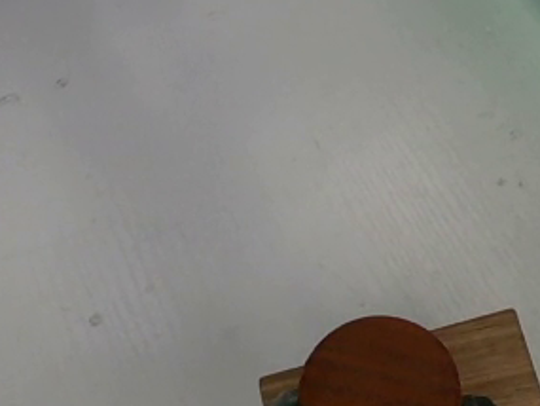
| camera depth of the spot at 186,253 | 253 mm. |
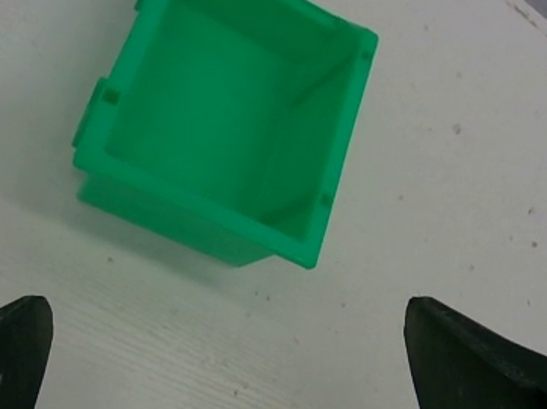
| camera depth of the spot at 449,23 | 495 mm. |
